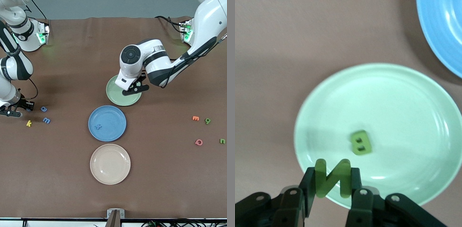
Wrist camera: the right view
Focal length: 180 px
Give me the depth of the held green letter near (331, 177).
Approximately 15.0 centimetres.
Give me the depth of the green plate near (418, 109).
Approximately 21.7 centimetres.
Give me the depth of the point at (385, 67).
Approximately 18.7 centimetres.
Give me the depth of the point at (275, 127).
Approximately 25.2 centimetres.
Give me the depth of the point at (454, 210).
Approximately 26.5 centimetres.
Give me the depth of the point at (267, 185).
Approximately 28.7 centimetres.
